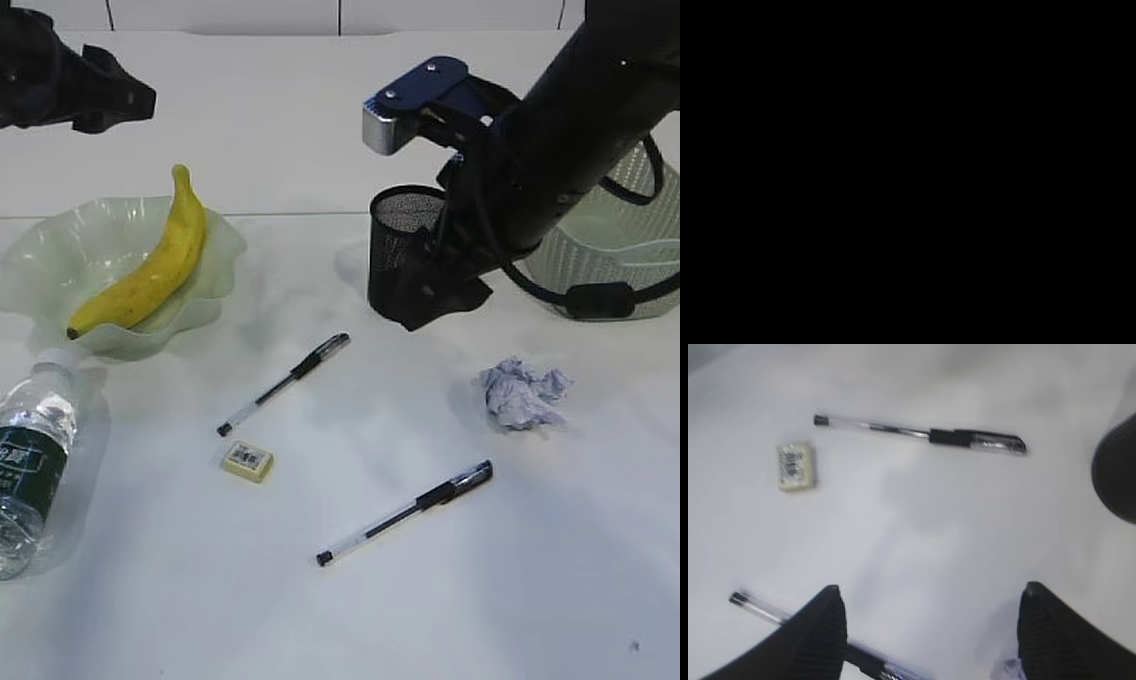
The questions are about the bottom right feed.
Q: Say whether the pen at 885,672 is less than 70 millimeters from the pincer tips. Yes or no?
A: no
